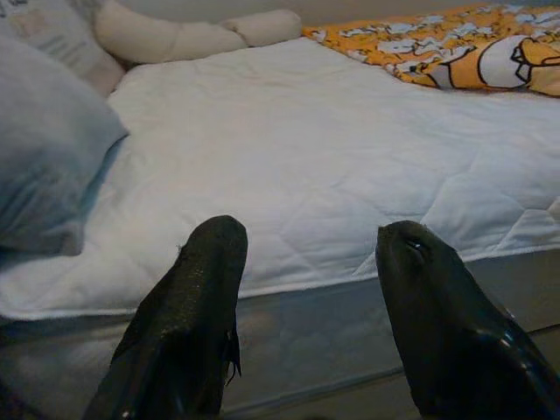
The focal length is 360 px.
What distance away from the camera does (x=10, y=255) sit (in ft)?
1.359

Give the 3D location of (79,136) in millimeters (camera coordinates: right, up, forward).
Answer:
(-295, 110, 509)

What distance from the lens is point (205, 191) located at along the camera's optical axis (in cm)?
50.8

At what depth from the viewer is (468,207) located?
0.484 m

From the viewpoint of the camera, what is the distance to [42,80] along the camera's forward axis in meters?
0.503

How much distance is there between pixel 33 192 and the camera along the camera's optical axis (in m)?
0.397

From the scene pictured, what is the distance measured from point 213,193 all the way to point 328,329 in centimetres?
25.0

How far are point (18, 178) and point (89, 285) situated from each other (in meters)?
0.142

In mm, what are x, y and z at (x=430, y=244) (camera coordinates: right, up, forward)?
(34, -7, 81)

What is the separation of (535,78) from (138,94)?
902 millimetres

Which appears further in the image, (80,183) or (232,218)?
(80,183)

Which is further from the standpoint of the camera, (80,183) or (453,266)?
(80,183)

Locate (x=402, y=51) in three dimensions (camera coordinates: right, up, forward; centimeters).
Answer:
(34.4, 46.1, 100.6)

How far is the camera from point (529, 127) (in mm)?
583

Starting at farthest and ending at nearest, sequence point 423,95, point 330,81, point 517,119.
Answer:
1. point 330,81
2. point 423,95
3. point 517,119

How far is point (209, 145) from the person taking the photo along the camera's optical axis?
2.054 feet

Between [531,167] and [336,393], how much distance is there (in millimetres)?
468

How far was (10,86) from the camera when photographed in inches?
17.45

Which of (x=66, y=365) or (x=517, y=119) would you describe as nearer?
(x=66, y=365)

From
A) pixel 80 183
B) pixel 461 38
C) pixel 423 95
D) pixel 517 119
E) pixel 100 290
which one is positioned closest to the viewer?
pixel 100 290

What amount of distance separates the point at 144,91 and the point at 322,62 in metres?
0.508

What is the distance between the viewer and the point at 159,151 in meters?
0.622
